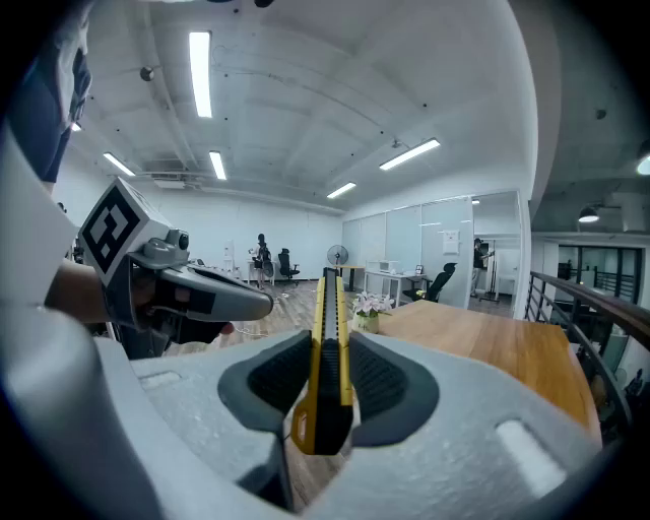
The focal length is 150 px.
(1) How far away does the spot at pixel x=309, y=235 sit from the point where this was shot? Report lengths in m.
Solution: 5.577 meters.
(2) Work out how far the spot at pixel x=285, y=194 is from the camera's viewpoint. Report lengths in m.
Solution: 4.934 meters.
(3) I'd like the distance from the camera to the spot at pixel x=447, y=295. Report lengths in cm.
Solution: 264.9 centimeters.
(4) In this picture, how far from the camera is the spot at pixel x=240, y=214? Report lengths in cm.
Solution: 453.0 centimeters.
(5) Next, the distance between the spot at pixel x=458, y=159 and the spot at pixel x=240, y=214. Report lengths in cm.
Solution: 610.1 centimeters.
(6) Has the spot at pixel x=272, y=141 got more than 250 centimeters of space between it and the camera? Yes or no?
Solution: Yes.
